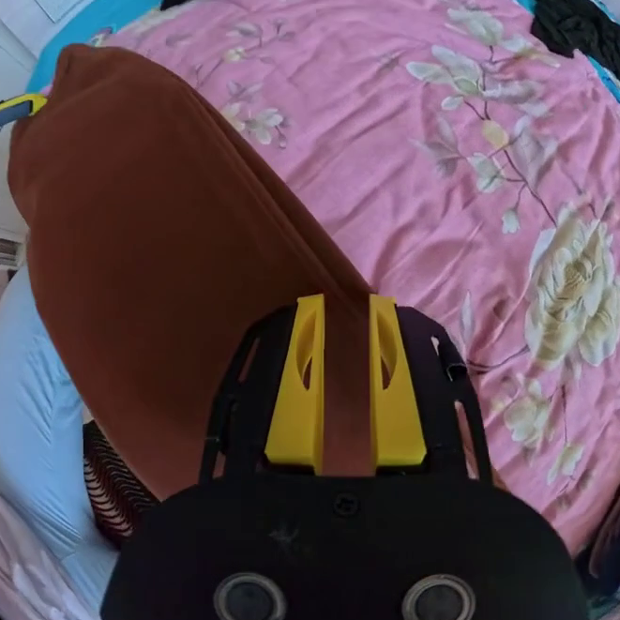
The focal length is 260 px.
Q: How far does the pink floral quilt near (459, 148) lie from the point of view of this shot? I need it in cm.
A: approx. 20.5 centimeters
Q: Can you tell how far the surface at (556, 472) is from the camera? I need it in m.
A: approx. 0.176 meters
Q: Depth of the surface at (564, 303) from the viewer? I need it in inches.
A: approx. 7.5 inches
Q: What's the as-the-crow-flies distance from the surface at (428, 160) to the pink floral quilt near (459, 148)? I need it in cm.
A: approx. 4.2 centimeters
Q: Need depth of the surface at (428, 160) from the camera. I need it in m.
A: approx. 0.209 meters
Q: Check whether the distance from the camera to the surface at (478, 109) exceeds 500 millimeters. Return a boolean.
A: false
